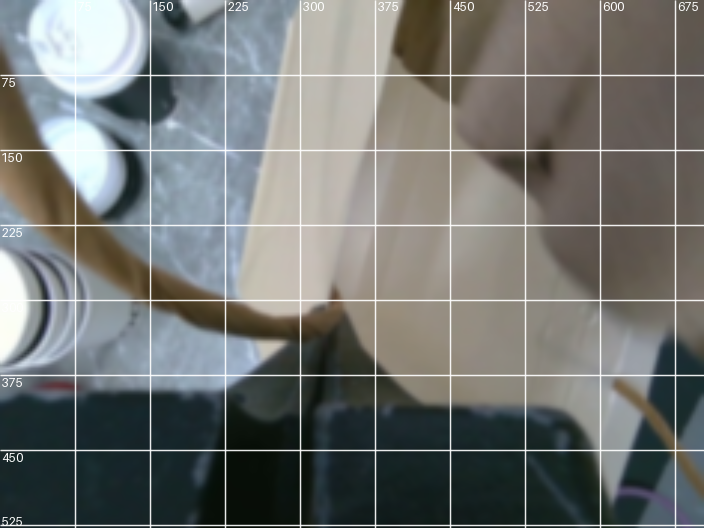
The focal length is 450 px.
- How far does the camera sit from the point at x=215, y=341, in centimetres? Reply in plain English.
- The depth is 43.2 cm.
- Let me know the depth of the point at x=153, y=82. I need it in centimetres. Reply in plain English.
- The depth is 39.1 cm.
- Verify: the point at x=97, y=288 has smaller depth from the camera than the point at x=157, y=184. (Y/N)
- Y
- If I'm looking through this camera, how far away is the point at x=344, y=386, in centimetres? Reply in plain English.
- The point at x=344, y=386 sits about 8.2 cm away.
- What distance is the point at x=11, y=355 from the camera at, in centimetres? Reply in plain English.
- Looks like 27.3 cm.
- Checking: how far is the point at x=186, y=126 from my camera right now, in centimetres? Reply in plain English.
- Estimated at 45.5 cm.
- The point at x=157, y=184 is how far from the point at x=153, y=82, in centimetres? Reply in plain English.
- Somewhere around 10.2 cm.
